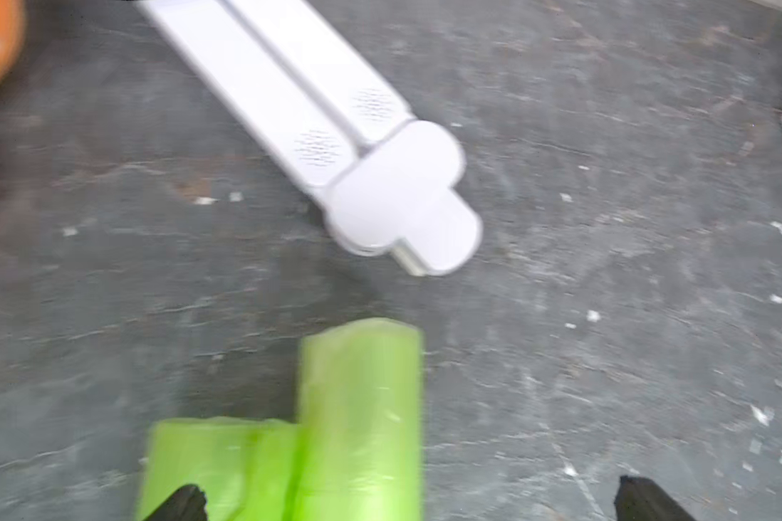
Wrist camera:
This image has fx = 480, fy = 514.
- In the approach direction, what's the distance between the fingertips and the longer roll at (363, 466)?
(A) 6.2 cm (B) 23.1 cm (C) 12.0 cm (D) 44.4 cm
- A
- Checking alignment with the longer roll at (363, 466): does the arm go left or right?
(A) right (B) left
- B
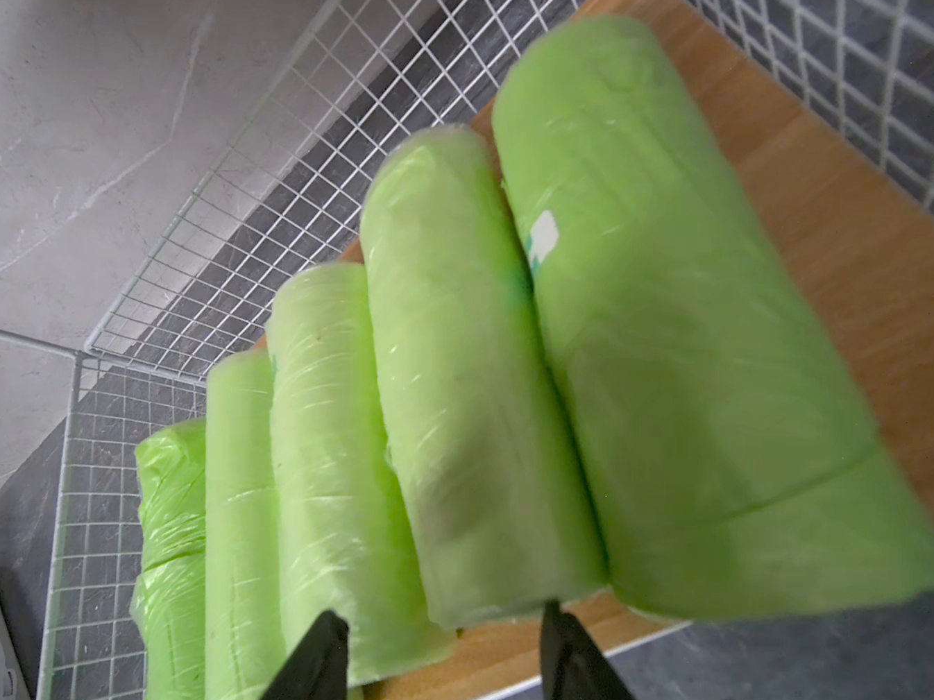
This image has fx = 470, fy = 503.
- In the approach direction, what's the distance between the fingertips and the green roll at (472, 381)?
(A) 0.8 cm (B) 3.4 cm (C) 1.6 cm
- B
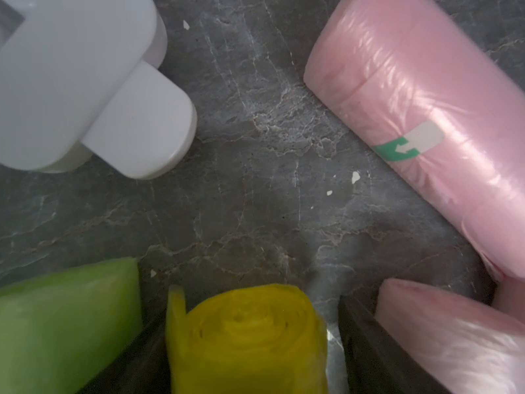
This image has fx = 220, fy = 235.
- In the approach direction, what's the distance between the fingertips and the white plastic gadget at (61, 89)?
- 2.2 cm.
